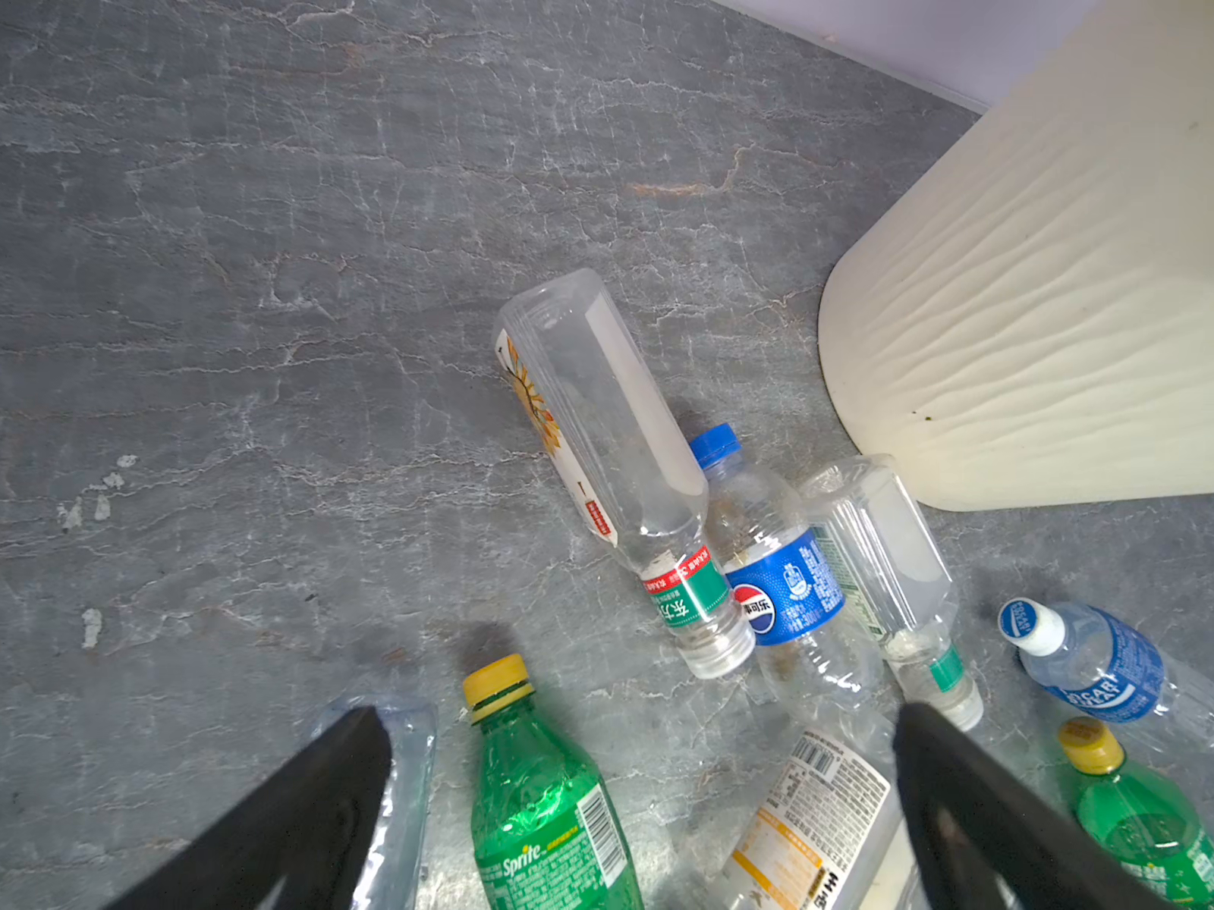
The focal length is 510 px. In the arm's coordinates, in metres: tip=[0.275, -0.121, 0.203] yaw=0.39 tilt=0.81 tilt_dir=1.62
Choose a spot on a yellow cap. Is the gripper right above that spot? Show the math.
Yellow cap: pixel (501, 680)
Going straight down, the gripper lands at: (510, 662)
Error right in the picture ≈ -0.004 m
Error up in the picture ≈ -0.007 m
Picture right, in the arm's axes = (cos(yaw), sin(yaw)) = (cos(0.39), sin(0.39)) = (0.925, 0.380)
Picture up, in the arm's axes = (-sin(yaw), cos(yaw)) = (-0.380, 0.925)
Move = error right · picture right + error up · picture up = -0.004 · (0.925, 0.380) + (-0.007) · (-0.380, 0.925) = (-0.001, -0.008) m
Goal = tip + move = (0.275, -0.121) + (-0.001, -0.008) = (0.274, -0.129) m
Distance to move = √((-0.001)² + (-0.008)²) = 0.008 m
Lined up (within 0.02 m)? 0.008 < 0.02, so yes
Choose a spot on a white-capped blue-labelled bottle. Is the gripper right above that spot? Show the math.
White-capped blue-labelled bottle: pixel (1093, 661)
Going straight down, the gripper lands at: (510, 662)
Error right in the picture ≈ 0.363 m
Error up in the picture ≈ -0.011 m
Picture right, in the arm's axes = (cos(yaw), sin(yaw)) = (cos(0.39), sin(0.39)) = (0.925, 0.380)
Picture up, in the arm's axes = (-sin(yaw), cos(yaw)) = (-0.380, 0.925)
Move = error right · picture right + error up · picture up = 0.363 · (0.925, 0.380) + (-0.011) · (-0.380, 0.925) = (0.340, 0.128) m
Goal = tip + move = (0.275, -0.121) + (0.340, 0.128) = (0.615, 0.007) m
Distance to move = √(0.340² + 0.128²) = 0.363 m
Lined up (within 0.02 m)? 0.363 ≥ 0.02, so no
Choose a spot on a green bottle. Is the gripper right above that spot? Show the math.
Green bottle: pixel (552, 855)
Going straight down, the gripper lands at: (510, 662)
Error right in the picture ≈ 0.016 m
Error up in the picture ≈ -0.066 m
Picture right, in the arm's axes = (cos(yaw), sin(yaw)) = (cos(0.39), sin(0.39)) = (0.925, 0.380)
Picture up, in the arm's axes = (-sin(yaw), cos(yaw)) = (-0.380, 0.925)
Move = error right · picture right + error up · picture up = 0.016 · (0.925, 0.380) + (-0.066) · (-0.380, 0.925) = (0.040, -0.055) m
Goal = tip + move = (0.275, -0.121) + (0.040, -0.055) = (0.315, -0.176) m
Distance to move = √(0.040² + (-0.055)²) = 0.068 m
Lined up (within 0.02 m)? 0.068 ≥ 0.02, so no
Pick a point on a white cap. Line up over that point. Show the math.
White cap: pixel (1033, 627)
Going straight down, the gripper lands at: (510, 662)
Error right in the picture ≈ 0.333 m
Error up in the picture ≈ 0.009 m
Picture right, in the arm's axes = (cos(yaw), sin(yaw)) = (cos(0.39), sin(0.39)) = (0.925, 0.380)
Picture up, in the arm's axes = (-sin(yaw), cos(yaw)) = (-0.380, 0.925)
Move = error right · picture right + error up · picture up = 0.333 · (0.925, 0.380) + 0.009 · (-0.380, 0.925) = (0.305, 0.135) m
Goal = tip + move = (0.275, -0.121) + (0.305, 0.135) = (0.580, 0.014) m
Distance to move = √(0.305² + 0.135²) = 0.334 m
Already lined up (within 0.02 m)? 0.334 ≥ 0.02, so no
